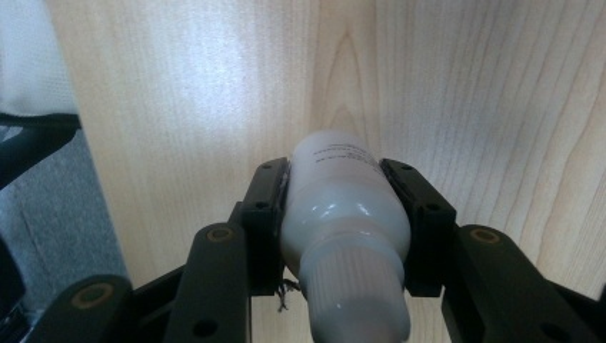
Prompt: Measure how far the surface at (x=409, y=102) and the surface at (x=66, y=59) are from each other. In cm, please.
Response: 15.5 cm

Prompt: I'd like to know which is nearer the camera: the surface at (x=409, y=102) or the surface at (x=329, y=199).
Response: The surface at (x=329, y=199)

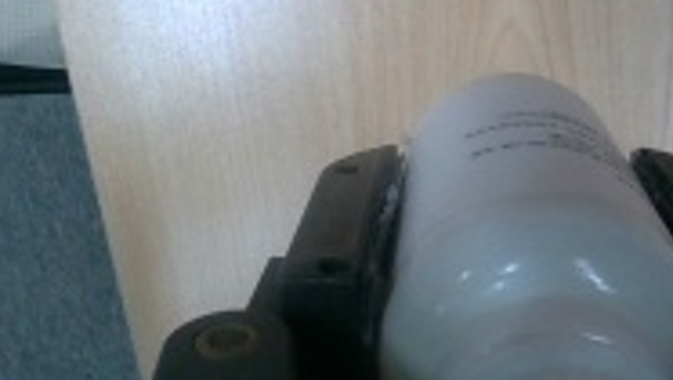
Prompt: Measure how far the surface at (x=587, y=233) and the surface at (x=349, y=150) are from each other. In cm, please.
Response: 16.5 cm

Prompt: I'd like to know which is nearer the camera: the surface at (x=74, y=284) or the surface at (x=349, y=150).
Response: The surface at (x=349, y=150)

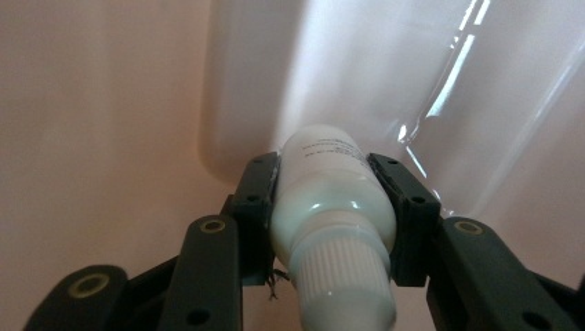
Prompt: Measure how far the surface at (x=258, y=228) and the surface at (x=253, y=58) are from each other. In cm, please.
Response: 7.5 cm

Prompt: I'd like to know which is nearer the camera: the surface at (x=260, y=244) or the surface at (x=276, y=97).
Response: The surface at (x=260, y=244)

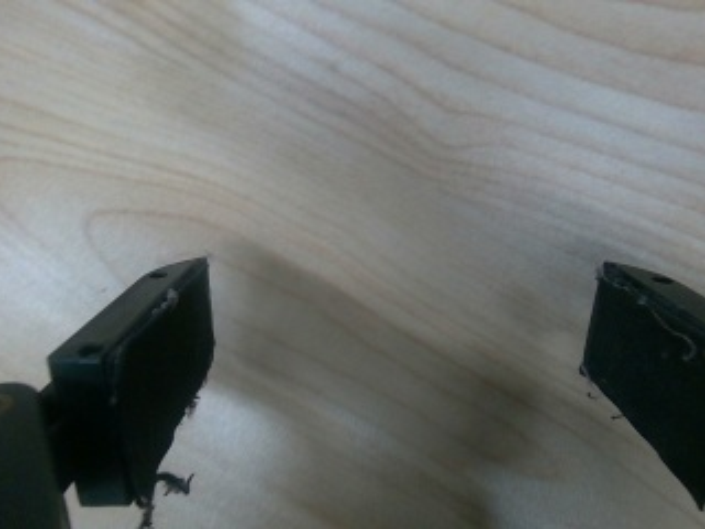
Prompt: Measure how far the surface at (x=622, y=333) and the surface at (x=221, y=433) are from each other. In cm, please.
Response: 8.8 cm

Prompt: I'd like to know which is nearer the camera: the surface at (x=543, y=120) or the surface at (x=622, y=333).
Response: The surface at (x=622, y=333)

